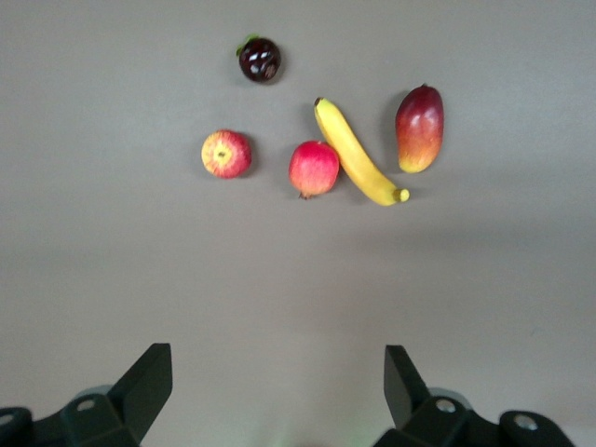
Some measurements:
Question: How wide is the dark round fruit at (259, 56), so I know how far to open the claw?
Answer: Best guess: 5.9 cm.

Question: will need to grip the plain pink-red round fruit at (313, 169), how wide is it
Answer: Around 7.1 cm, I'd say.

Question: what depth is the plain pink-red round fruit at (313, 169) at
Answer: It's 50.8 cm away.

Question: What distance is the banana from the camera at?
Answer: 53.4 cm or so.

